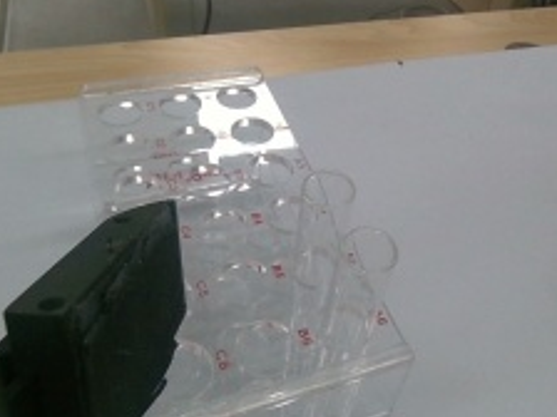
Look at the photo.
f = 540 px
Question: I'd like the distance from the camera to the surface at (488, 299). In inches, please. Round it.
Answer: 10 inches or so.

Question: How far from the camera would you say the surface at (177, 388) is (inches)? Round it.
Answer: Approximately 6 inches.

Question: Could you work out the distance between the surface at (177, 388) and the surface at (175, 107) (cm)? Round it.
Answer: That's roughly 13 centimetres.

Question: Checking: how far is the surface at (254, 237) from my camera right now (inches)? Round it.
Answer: It's roughly 7 inches from the lens.

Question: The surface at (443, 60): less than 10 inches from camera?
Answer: No.

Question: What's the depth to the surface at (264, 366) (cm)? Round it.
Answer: 15 centimetres.

